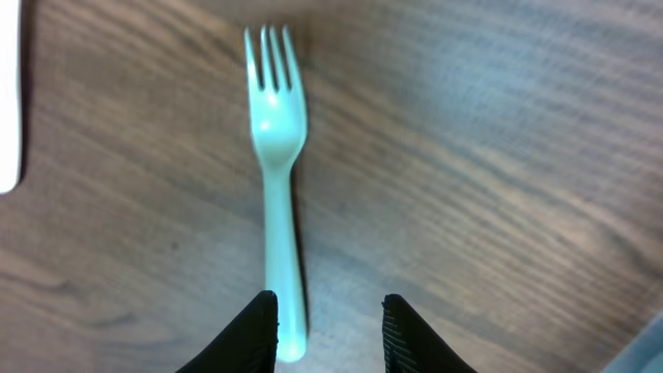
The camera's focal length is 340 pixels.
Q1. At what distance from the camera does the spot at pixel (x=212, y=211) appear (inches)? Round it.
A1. It's about 6 inches away.

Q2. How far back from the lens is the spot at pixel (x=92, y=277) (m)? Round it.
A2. Roughly 0.18 metres.

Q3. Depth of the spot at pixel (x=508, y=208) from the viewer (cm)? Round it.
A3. It's about 15 centimetres away.

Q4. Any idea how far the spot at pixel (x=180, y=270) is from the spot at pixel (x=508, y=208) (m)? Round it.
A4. Roughly 0.16 metres in a straight line.

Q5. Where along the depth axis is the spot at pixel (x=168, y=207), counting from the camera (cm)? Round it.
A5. About 17 centimetres.

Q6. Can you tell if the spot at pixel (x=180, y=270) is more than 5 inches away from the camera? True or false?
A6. true

